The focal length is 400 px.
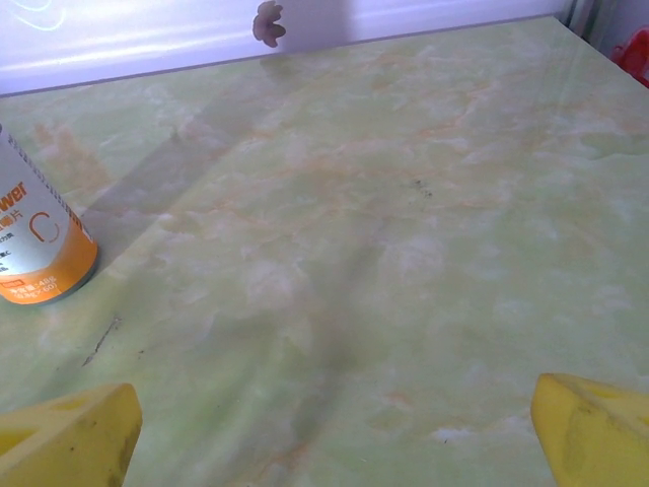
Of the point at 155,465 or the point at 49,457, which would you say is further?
the point at 155,465

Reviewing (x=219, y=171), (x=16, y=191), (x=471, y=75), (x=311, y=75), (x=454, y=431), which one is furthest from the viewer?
(x=311, y=75)

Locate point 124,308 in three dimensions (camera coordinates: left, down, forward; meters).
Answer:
(0.105, 0.033, 0.203)

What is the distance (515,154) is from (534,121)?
1.71 inches

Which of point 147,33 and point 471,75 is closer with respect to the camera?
point 471,75

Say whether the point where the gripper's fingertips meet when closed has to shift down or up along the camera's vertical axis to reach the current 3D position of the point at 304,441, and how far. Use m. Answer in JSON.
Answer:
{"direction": "down", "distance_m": 0.040}

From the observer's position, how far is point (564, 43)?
0.352m

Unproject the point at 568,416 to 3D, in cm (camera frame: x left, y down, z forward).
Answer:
(-4.9, 3.5, 8.0)

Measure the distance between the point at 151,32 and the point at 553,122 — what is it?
363 mm

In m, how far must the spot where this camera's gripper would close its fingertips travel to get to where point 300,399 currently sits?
0.077

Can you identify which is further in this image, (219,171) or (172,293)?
(219,171)

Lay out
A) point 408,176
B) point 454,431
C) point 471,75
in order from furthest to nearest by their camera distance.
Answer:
point 471,75
point 408,176
point 454,431

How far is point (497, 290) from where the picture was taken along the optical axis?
18.8cm

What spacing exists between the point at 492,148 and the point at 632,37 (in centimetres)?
23.9

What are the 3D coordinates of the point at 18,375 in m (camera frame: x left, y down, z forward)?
(0.145, 0.062, 0.183)

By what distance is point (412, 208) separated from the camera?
9.07 inches

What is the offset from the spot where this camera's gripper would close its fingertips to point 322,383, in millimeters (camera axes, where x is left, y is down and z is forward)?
(4, 22, 74)

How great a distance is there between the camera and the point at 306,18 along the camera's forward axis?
380 millimetres

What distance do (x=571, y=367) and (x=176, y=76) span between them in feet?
1.296

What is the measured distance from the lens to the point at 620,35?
375 millimetres

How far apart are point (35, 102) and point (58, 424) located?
0.419m

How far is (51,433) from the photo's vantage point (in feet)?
0.221

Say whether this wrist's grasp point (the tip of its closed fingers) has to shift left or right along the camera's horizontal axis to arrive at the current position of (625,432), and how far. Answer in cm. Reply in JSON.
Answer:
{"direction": "right", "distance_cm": 4.8}

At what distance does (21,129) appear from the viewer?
34.5 cm

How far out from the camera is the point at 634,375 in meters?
0.156

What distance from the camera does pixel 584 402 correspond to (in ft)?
0.246

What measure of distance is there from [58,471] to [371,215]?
7.32 inches
